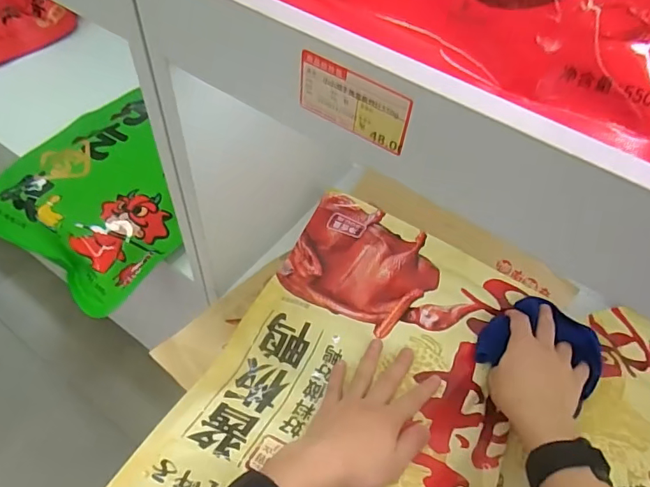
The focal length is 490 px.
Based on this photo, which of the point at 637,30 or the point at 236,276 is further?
the point at 236,276

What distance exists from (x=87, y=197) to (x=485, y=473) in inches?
23.45

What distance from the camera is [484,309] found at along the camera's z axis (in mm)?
588

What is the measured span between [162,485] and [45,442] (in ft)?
3.010

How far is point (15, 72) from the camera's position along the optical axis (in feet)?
3.142

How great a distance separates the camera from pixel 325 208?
0.650 meters

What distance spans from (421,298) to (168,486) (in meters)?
0.319

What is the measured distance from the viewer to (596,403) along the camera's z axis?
0.527m

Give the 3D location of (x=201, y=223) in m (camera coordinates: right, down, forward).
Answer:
(-0.127, -0.021, 0.506)

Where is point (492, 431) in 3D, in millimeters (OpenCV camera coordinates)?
(174, 195, 506)

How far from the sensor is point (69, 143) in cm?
76.3

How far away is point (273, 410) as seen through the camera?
19.08 inches

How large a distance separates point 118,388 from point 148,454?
0.823 m

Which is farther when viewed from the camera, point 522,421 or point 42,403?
point 42,403

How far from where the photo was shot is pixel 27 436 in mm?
1157

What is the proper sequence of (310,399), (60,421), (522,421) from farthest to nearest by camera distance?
(60,421)
(310,399)
(522,421)

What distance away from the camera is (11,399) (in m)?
1.195

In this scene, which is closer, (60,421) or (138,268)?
(138,268)

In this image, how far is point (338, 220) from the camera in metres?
0.642

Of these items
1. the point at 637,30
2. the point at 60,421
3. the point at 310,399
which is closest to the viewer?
the point at 637,30

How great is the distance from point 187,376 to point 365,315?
0.206 meters

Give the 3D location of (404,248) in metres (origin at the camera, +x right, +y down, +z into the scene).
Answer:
(0.100, 0.007, 0.617)

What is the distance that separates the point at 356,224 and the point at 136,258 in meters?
0.290
